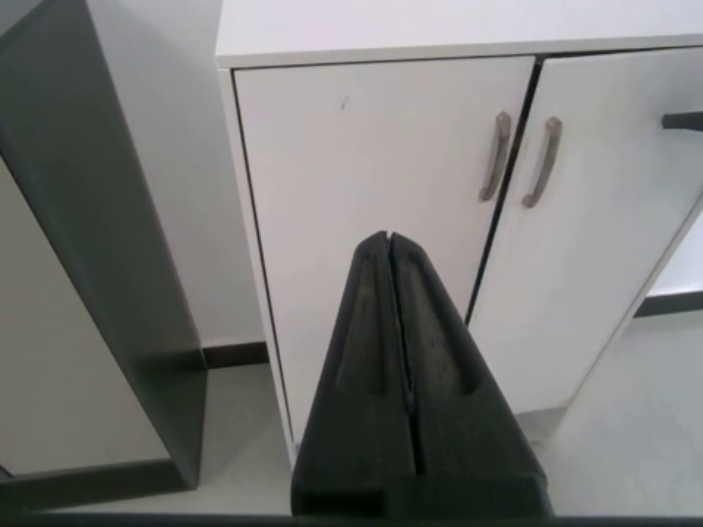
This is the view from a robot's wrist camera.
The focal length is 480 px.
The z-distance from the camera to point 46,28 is 411 mm.
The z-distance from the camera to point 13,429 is 582 mm.
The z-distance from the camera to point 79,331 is 483 mm.
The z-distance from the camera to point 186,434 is 741 mm.
